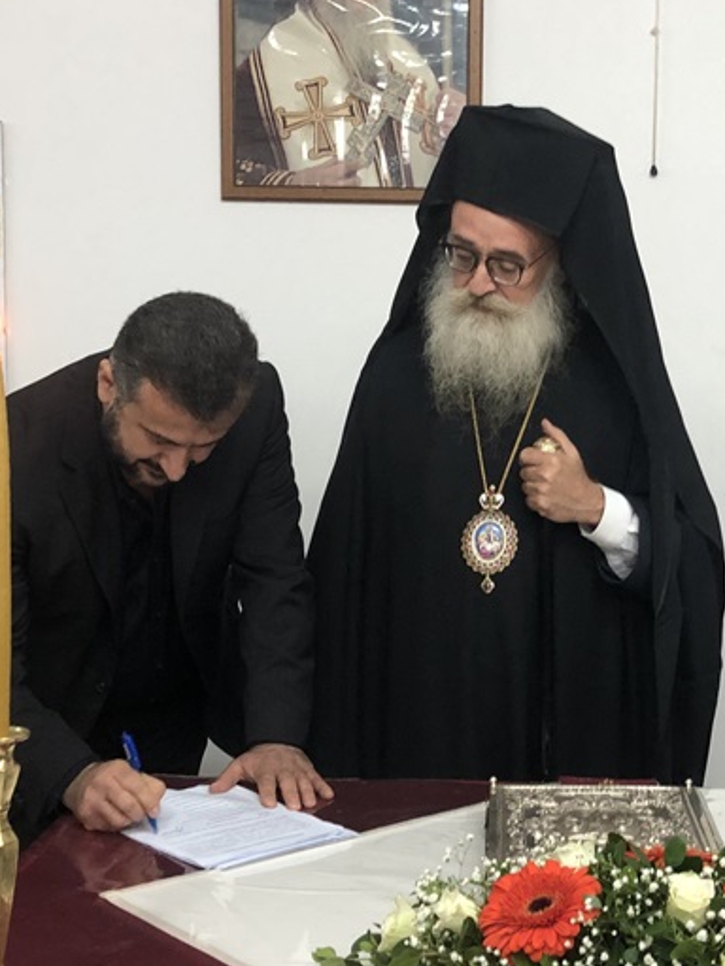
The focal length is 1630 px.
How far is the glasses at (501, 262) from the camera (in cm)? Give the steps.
Opposite edges: (439, 259), (550, 262)
Physical size ≈ 16.3 cm
Size in the image = √((550 - 439)² + (262 - 259)²) = 111 px
Depth = focal length × physical size / size in the image = 1630 × 16.3 / 111 = 239.4 cm
